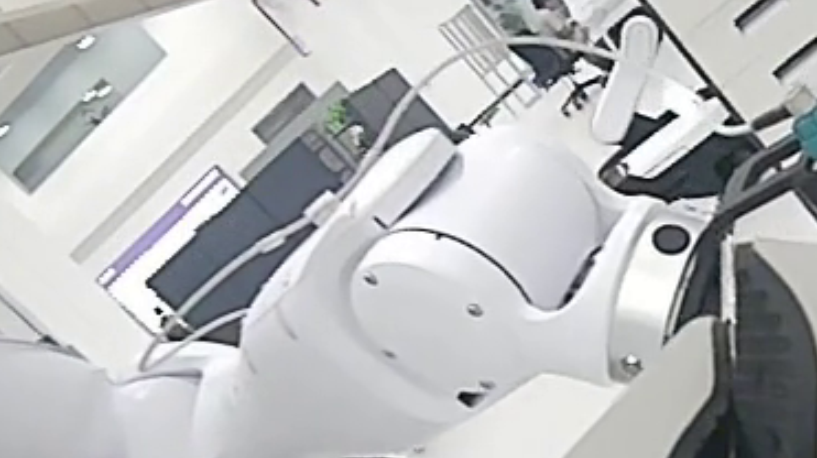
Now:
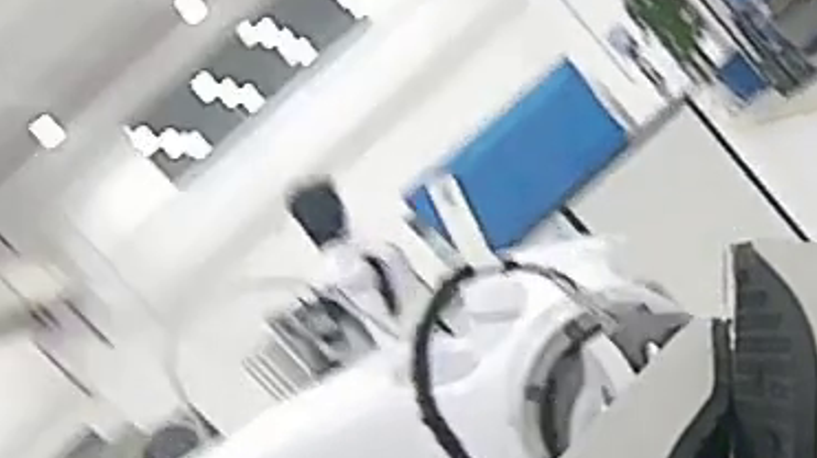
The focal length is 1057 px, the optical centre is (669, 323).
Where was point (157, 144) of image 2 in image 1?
out of view
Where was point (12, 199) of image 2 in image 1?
out of view
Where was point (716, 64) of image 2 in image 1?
out of view
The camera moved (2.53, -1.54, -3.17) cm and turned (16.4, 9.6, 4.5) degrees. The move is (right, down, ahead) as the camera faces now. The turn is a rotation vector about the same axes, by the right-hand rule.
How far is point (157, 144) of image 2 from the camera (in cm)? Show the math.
In image 1: out of view, so can't triangulate
Depth by eye: about 664.8 cm
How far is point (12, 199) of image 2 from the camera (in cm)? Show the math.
In image 1: out of view, so can't triangulate
Depth by eye: about 633.9 cm
